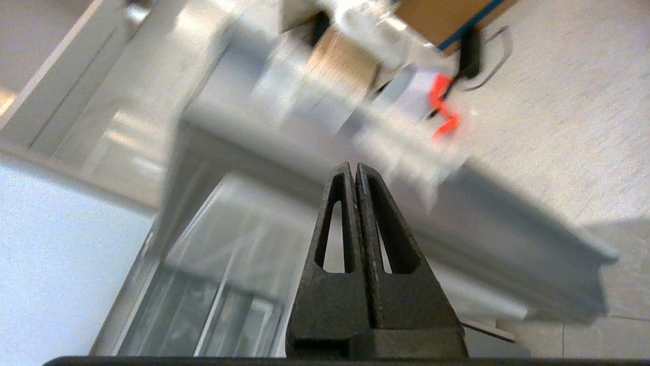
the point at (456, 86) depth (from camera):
50.6 cm
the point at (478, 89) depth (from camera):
46.3 cm
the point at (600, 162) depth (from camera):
29.7 cm
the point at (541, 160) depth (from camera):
34.6 cm
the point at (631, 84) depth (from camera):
29.8 cm
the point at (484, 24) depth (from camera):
51.8 cm
